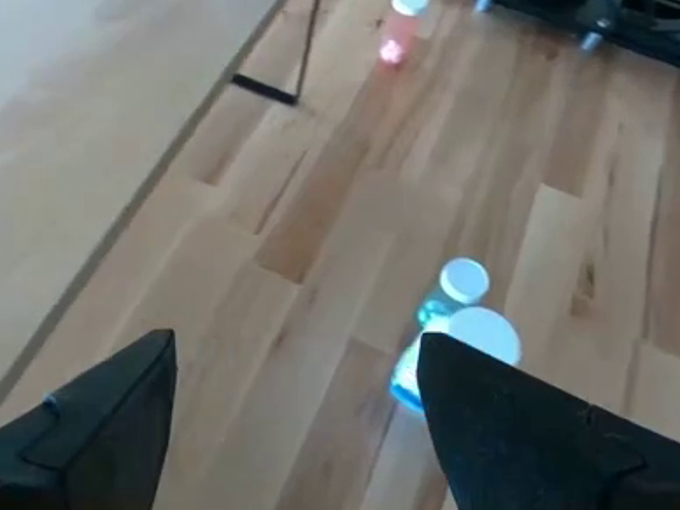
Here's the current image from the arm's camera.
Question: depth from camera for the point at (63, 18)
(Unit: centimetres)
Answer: 27.4 centimetres

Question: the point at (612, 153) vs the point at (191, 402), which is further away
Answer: the point at (612, 153)

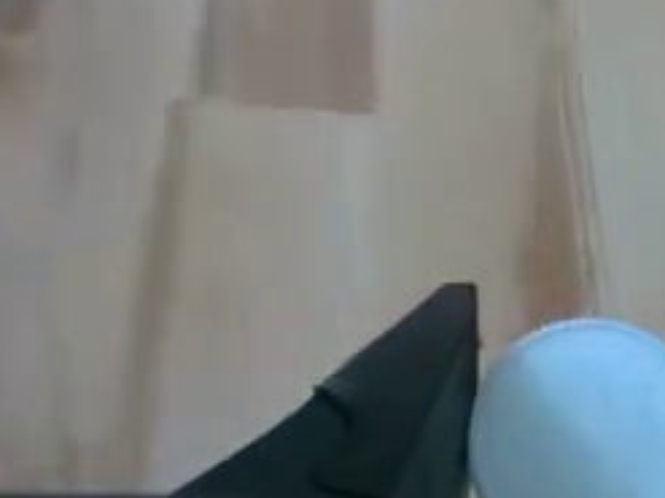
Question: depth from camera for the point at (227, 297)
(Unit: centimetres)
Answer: 17.5 centimetres

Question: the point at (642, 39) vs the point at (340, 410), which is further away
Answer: the point at (642, 39)

